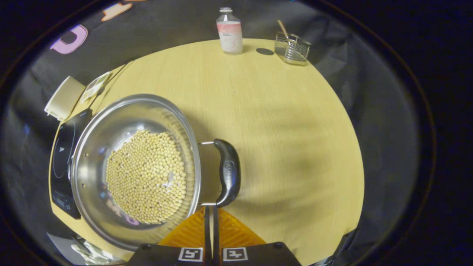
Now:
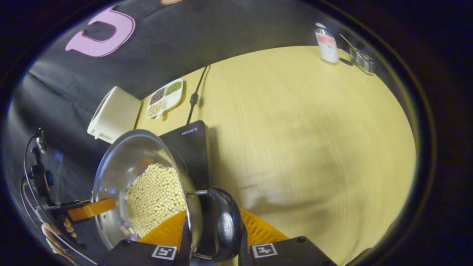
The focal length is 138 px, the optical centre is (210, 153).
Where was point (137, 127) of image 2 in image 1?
[76, 107]
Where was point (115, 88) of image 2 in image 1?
[69, 77]
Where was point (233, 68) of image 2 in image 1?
[141, 64]
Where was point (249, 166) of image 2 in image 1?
hidden
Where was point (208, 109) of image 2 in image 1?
[105, 99]
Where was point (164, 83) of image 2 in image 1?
[101, 74]
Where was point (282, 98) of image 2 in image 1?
[143, 91]
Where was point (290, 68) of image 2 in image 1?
[177, 63]
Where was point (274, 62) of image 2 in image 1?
[171, 58]
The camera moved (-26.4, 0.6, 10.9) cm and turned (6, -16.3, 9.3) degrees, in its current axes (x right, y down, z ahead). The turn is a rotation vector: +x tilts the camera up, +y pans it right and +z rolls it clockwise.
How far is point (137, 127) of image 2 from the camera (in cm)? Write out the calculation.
Same point in image 1: (76, 107)
Lens distortion: too large to triangulate
Estimated depth ≈ 45.7 cm
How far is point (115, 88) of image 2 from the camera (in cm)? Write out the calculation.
Same point in image 1: (69, 77)
Lens distortion: too large to triangulate
Estimated depth ≈ 36.7 cm
